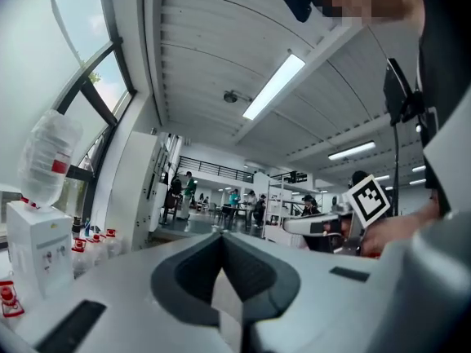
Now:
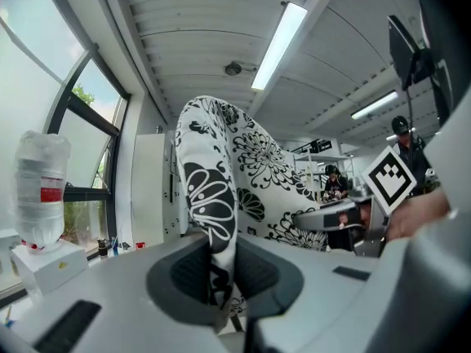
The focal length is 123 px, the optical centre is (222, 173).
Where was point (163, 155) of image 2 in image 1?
[151, 155]
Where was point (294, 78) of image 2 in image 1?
[282, 115]
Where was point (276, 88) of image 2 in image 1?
[265, 120]
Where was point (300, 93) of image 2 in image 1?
[286, 128]
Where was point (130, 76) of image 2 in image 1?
[141, 75]
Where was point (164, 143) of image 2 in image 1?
[155, 145]
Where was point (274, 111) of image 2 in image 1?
[260, 138]
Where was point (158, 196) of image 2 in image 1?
[138, 191]
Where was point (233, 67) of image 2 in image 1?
[230, 96]
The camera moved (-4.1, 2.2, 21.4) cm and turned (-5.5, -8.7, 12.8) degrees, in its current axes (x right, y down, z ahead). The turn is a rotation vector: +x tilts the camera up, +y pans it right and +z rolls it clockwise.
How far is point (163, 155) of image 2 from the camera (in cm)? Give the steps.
Match in image 1: (151, 155)
Lens distortion: too large to triangulate
Depth: about 140.9 cm
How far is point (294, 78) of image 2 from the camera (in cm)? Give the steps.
Match in image 1: (282, 115)
Lens distortion: too large to triangulate
Depth: about 158.9 cm
